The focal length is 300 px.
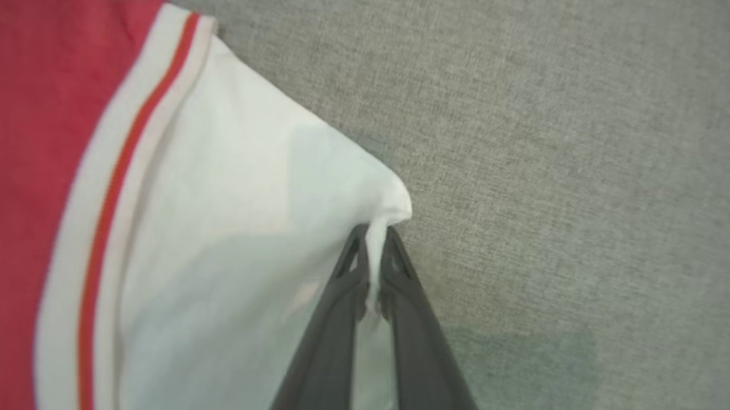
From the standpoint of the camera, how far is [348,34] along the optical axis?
3.74 inches

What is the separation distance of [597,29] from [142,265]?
0.560 ft

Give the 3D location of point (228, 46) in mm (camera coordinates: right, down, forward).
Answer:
(-44, -51, 93)

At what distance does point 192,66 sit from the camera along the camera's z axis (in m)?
0.088

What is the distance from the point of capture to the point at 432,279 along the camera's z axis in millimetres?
98

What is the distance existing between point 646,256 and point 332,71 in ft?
0.414

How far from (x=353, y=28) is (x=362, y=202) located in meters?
0.057

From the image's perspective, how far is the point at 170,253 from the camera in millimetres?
91

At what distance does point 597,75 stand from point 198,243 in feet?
0.470

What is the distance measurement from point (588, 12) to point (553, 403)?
0.139 meters

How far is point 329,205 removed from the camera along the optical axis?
92 millimetres

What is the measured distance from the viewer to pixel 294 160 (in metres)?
0.092

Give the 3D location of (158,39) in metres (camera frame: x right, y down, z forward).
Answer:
(-0.062, -0.050, 0.086)

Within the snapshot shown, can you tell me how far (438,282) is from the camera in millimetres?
99

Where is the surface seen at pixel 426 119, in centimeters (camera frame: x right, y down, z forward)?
(2.0, -2.8, 9.6)

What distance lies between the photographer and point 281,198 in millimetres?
92

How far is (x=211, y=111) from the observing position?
9.0 centimetres

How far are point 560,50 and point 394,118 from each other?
0.202 ft
